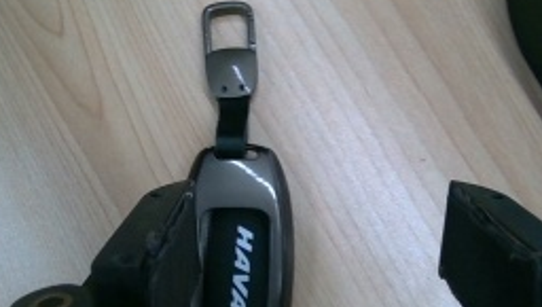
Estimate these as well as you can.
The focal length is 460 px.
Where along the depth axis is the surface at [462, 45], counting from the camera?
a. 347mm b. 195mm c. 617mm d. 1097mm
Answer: b
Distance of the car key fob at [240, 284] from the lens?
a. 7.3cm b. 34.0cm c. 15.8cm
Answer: c
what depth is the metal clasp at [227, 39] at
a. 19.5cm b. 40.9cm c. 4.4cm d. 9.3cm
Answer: a
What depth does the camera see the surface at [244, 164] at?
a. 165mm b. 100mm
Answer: a
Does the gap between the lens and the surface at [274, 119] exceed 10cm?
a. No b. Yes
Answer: b
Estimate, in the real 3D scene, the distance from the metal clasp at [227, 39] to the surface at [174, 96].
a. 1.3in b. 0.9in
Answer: a
